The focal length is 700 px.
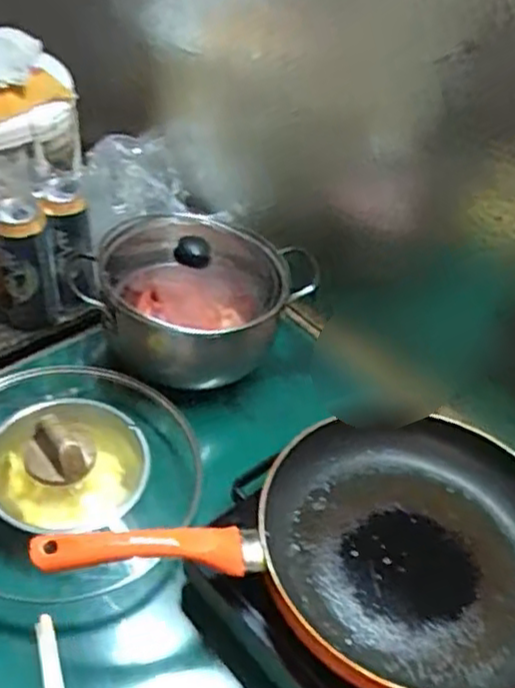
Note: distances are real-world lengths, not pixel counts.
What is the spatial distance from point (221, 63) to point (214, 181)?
0.18 meters

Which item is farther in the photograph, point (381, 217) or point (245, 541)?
point (381, 217)

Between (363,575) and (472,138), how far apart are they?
30.35 inches

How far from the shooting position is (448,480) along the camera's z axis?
2.308 feet

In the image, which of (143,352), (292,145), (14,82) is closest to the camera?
(143,352)

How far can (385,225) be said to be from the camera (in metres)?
1.22

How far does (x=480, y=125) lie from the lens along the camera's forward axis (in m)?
1.12

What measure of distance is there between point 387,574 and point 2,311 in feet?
1.97

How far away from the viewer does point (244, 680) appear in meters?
0.62

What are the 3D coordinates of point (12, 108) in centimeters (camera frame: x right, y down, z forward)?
(-30.0, -28.7, 85.0)

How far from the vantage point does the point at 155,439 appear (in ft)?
2.60

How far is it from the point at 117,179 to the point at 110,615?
64.6 centimetres

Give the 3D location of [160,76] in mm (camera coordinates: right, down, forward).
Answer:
(-144, -394, 1045)

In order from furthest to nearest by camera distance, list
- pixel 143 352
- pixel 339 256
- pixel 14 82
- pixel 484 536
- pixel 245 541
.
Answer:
pixel 339 256, pixel 14 82, pixel 143 352, pixel 484 536, pixel 245 541

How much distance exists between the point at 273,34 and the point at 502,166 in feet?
1.57

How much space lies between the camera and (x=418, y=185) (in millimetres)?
1169

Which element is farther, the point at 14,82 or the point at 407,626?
the point at 14,82

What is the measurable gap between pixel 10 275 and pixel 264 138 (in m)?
0.48

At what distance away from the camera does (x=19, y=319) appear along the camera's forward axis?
928 mm

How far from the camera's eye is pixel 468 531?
2.227ft

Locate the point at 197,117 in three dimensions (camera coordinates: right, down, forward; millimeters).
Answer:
(-96, -357, 1119)

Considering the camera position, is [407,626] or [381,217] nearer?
[407,626]

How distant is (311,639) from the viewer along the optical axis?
546 millimetres
